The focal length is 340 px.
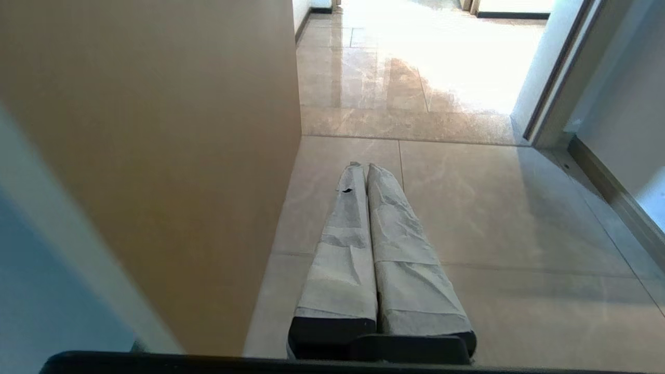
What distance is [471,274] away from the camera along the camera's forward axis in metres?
0.913

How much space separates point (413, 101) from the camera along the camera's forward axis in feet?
5.390

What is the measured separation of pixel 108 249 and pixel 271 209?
2.055 ft

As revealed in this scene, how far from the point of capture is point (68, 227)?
29.6 centimetres

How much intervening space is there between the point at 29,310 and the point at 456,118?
152.8cm

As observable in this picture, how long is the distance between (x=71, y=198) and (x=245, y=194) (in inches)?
17.26

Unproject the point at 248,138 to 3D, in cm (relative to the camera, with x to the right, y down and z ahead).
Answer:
(-17.7, -11.5, 71.6)

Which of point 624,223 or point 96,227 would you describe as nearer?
point 96,227

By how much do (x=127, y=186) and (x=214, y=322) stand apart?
336 mm

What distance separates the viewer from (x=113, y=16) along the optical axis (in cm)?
30.2

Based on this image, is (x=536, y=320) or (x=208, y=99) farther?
(x=536, y=320)

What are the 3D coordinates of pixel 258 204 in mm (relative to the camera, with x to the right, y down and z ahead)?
(-177, 27, 814)

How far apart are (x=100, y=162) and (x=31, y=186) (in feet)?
0.169

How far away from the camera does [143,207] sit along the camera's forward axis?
367 mm

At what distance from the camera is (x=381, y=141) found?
1.380 metres

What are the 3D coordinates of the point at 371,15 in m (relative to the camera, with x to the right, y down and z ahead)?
(0.322, -1.453, 2.746)

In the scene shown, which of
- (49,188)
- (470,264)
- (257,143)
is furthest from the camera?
(470,264)

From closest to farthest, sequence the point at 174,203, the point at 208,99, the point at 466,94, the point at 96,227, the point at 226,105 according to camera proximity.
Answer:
the point at 96,227 → the point at 174,203 → the point at 208,99 → the point at 226,105 → the point at 466,94

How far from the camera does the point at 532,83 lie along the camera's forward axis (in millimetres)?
1350

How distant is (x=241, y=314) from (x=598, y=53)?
135.1cm

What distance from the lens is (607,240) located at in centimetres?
100.3

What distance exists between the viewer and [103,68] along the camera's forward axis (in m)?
0.296

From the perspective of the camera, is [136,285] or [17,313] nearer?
[136,285]
